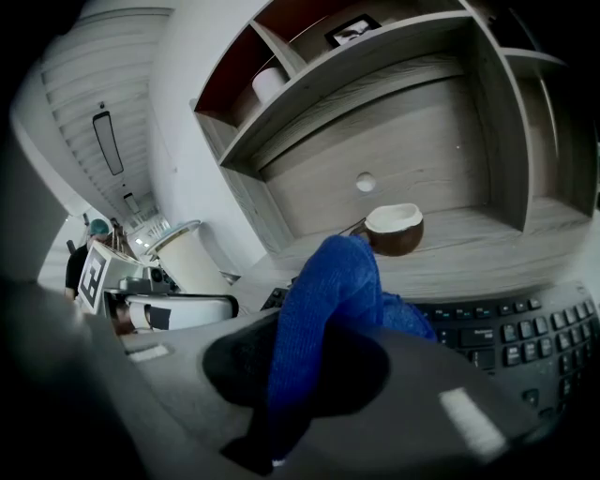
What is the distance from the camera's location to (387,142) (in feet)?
0.812

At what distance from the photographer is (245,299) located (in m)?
0.314

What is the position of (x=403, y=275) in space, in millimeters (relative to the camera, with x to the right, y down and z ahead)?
(153, 53, 181)

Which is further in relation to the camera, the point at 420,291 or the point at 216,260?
the point at 216,260

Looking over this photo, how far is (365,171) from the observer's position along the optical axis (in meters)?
0.309

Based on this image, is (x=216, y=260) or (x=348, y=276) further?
(x=216, y=260)

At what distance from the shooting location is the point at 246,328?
0.215 feet

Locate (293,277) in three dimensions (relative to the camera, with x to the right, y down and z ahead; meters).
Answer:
(-0.015, 0.083, 0.299)

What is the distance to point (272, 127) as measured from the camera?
294 millimetres

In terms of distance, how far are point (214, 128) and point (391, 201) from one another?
1.842 feet

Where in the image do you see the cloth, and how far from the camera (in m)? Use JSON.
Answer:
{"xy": [328, 300], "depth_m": 0.075}

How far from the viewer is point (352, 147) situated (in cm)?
29.3

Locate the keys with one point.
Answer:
(511,328)

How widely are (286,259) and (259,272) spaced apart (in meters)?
0.094

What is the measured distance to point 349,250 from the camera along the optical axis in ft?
0.312

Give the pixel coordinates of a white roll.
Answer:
[269, 82]

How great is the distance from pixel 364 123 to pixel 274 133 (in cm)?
23.3

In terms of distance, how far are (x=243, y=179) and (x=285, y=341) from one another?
1.505 feet

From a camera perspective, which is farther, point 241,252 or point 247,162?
point 241,252

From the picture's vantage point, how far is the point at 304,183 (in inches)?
16.16
